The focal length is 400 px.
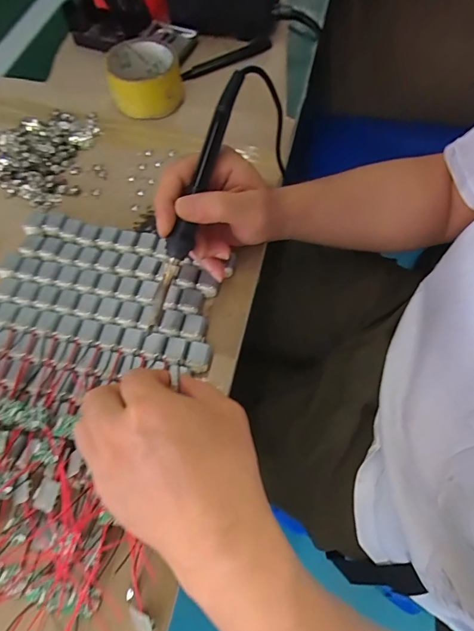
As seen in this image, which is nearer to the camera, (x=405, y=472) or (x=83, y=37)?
(x=405, y=472)

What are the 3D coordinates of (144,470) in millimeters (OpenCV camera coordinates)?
(-50, 84, 217)

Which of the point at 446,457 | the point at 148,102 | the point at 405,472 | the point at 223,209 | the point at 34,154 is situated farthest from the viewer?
the point at 148,102

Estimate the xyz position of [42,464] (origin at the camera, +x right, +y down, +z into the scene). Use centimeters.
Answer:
(-14.3, 11.0, 29.6)

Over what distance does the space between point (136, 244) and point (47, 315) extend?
0.104 m

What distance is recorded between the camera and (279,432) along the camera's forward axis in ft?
1.395

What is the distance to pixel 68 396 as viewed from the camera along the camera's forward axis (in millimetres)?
323

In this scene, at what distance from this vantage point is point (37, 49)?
0.568 meters

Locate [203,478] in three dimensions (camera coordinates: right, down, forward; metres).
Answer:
(-0.018, 0.087, 0.214)

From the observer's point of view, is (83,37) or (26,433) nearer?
(26,433)

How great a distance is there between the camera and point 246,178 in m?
0.318

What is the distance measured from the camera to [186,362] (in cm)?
33.5

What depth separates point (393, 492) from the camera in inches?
15.23

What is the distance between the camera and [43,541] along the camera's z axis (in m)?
0.284

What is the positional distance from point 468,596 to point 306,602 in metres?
0.210

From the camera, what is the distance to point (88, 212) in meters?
0.429

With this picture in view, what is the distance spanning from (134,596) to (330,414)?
239 millimetres

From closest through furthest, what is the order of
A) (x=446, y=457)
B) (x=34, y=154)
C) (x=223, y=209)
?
(x=223, y=209), (x=446, y=457), (x=34, y=154)

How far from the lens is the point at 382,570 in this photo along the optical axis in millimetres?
406

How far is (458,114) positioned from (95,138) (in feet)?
2.794

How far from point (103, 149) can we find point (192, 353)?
28.5 centimetres

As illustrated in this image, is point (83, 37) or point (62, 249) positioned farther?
point (83, 37)

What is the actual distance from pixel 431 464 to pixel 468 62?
916mm
